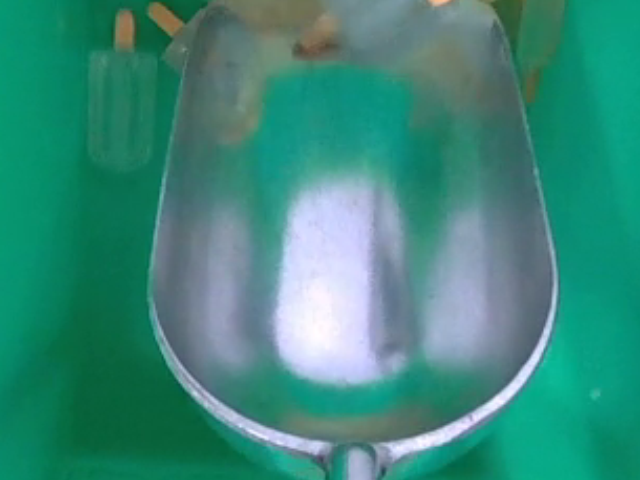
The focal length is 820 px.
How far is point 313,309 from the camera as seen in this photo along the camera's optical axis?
4.65 inches

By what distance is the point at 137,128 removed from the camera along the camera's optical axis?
179mm

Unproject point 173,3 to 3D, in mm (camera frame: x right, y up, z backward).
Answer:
(-31, 51, -177)

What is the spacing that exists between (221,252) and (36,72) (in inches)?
1.90

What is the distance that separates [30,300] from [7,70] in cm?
4.3

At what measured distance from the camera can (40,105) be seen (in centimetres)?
14.5

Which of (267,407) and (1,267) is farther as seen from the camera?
(1,267)

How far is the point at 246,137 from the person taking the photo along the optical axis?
0.14m

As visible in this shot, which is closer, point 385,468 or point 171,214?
point 385,468

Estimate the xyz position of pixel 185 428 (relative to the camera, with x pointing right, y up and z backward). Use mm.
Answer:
(-30, -43, -185)

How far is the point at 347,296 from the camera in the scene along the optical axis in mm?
119

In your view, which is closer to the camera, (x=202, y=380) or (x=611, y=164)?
(x=202, y=380)

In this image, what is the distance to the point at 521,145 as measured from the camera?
13.7 centimetres

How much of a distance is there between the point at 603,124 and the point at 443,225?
0.04 m

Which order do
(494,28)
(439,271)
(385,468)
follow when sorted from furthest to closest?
(494,28) → (439,271) → (385,468)

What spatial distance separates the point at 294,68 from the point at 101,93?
0.180 feet

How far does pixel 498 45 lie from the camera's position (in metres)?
0.15

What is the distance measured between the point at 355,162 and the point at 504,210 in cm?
2.5

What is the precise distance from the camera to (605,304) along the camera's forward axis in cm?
13.6

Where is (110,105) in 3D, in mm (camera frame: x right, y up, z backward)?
(-45, 29, -178)

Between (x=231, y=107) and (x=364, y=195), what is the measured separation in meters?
0.03

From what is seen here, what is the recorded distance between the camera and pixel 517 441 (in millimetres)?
161

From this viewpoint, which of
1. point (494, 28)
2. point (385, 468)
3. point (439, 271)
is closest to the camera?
point (385, 468)
